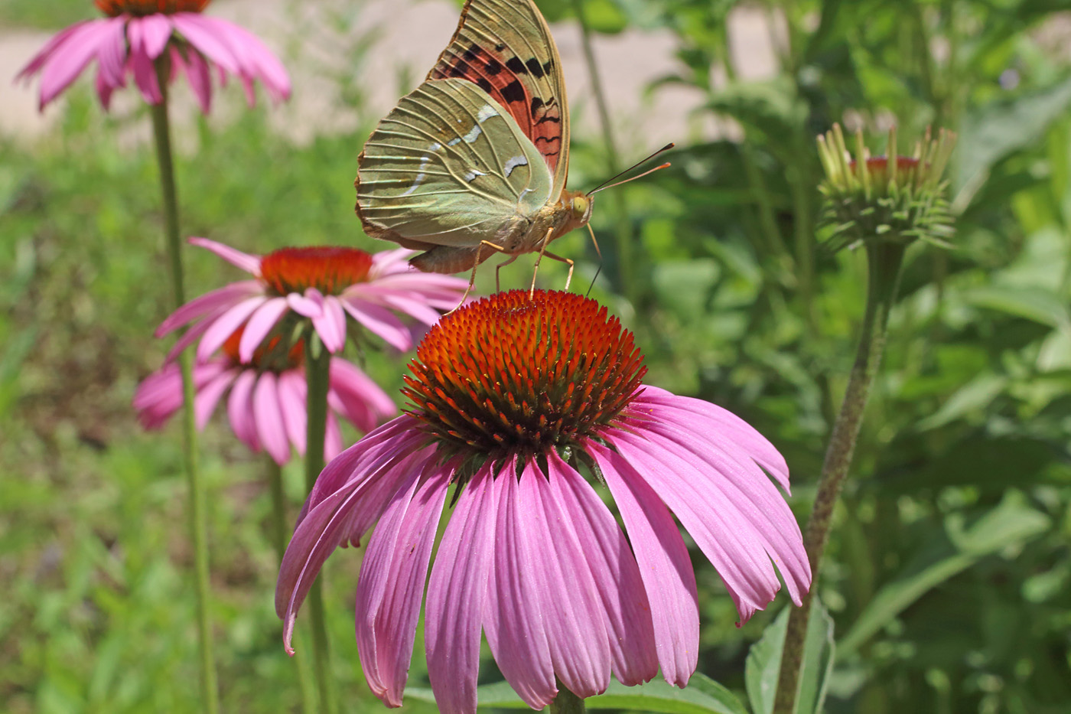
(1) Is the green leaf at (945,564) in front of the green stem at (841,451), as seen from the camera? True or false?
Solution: false
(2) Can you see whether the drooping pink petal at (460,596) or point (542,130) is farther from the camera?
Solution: point (542,130)
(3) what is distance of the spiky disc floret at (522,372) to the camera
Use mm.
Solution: 233 mm
